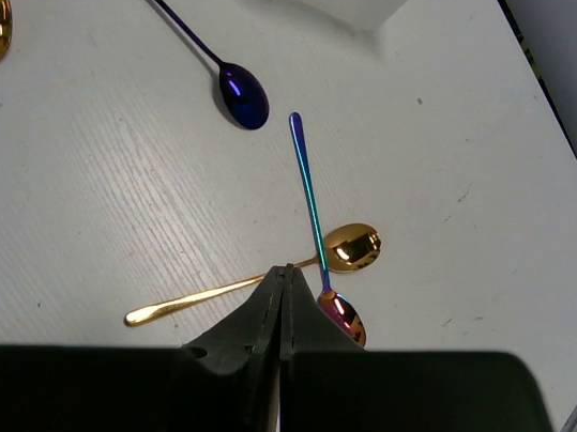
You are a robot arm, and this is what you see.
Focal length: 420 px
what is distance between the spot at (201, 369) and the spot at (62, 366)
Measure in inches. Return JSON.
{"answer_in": 0.5}

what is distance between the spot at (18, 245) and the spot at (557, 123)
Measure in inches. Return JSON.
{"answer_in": 24.1}

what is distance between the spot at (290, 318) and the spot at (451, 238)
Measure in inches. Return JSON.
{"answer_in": 14.4}

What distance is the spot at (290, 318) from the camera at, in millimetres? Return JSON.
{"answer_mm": 95}

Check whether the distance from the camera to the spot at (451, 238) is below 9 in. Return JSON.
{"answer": false}

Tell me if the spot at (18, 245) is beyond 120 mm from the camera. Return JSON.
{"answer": true}

